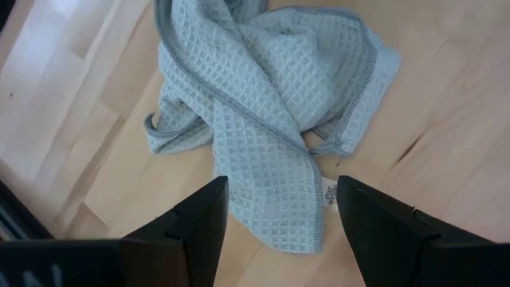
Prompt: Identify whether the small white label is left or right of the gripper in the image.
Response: Right.

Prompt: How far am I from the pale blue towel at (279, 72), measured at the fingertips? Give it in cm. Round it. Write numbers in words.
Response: Thirteen centimetres.

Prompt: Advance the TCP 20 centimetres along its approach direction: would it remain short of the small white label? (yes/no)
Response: No.

